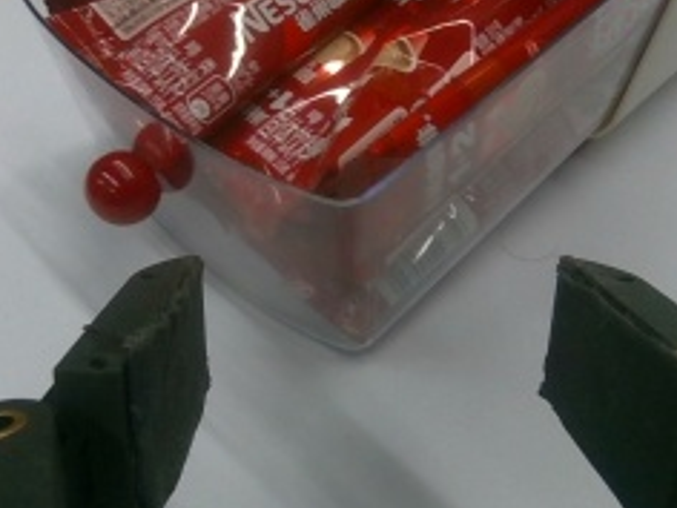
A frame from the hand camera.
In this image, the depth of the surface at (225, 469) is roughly 134 millimetres.
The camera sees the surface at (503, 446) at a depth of 143 millimetres.
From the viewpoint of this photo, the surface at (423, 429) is 144 millimetres away.
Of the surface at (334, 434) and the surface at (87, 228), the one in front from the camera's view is the surface at (334, 434).
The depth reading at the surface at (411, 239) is 133 millimetres.
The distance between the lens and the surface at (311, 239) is 118 millimetres.
